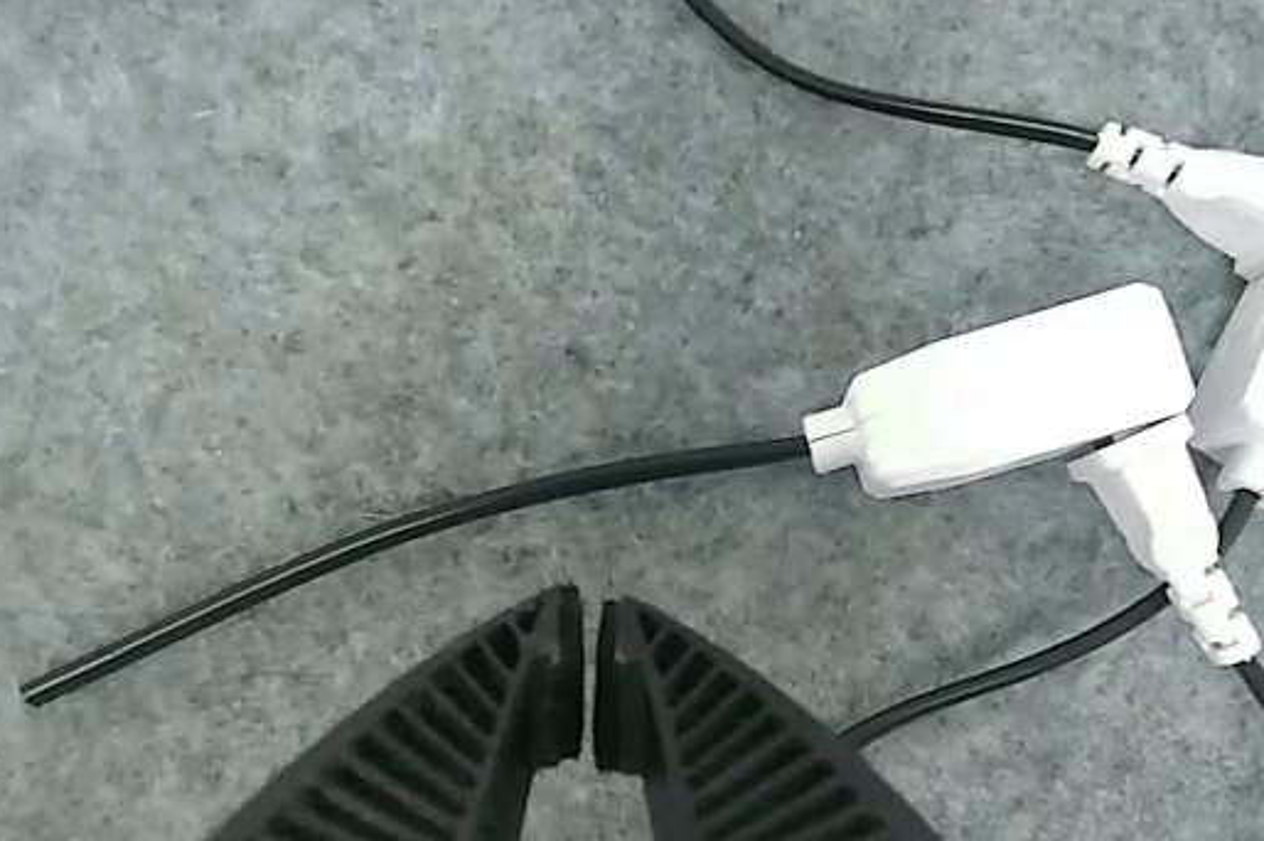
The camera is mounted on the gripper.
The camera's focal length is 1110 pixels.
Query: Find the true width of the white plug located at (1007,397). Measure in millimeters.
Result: Somewhere near 19 mm.
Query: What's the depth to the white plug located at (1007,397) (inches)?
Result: I'd estimate 6.1 in.
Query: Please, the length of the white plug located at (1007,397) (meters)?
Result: Estimated 0.052 m.
